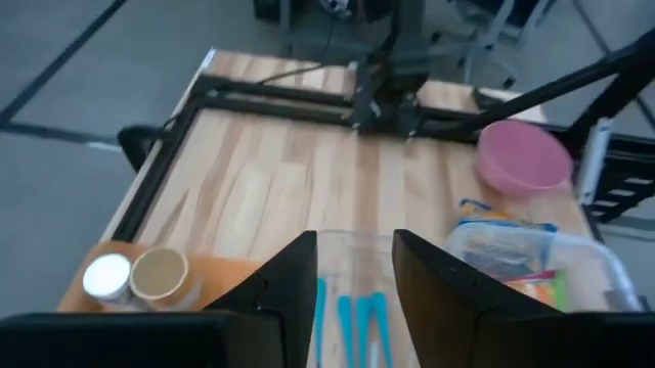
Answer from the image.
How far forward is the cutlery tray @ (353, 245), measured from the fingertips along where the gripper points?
35.1 cm
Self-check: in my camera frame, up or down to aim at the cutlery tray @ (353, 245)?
down
